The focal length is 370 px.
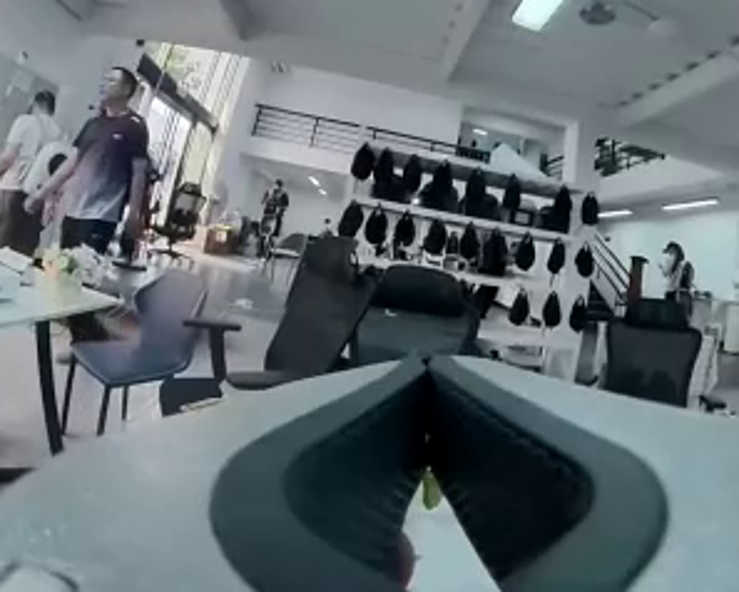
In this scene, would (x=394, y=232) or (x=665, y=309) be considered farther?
(x=394, y=232)

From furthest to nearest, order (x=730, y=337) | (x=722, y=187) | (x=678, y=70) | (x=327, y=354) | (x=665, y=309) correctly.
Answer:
(x=730, y=337), (x=722, y=187), (x=678, y=70), (x=665, y=309), (x=327, y=354)

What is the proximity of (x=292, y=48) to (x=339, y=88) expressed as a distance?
5.798 ft

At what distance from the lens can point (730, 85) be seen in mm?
1909

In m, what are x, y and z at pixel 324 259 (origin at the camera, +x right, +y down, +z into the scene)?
(-0.189, -0.147, 1.604)

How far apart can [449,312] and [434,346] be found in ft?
0.480

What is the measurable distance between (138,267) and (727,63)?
6.285 metres

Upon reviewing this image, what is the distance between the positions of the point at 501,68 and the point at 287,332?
2.818 metres

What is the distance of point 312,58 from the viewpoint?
294.3 cm

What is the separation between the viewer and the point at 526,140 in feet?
14.116

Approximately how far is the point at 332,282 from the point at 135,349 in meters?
1.060

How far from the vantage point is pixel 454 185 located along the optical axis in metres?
2.790

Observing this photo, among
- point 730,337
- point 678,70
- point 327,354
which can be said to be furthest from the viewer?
point 730,337

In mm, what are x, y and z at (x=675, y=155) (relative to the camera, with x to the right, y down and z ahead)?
(3213, -1287, 2964)

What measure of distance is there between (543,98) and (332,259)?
110.71 inches

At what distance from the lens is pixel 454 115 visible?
14.714 ft

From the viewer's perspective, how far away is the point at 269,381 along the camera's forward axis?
124.5cm

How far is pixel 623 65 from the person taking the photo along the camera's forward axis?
220.1 centimetres

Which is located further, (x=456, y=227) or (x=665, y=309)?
(x=456, y=227)

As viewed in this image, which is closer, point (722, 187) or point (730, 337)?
point (722, 187)

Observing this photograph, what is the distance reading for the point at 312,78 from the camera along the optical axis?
4534 mm

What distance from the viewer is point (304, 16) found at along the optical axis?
8.374ft

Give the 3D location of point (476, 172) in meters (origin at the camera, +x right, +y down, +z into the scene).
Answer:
(0.783, -0.886, 2.579)
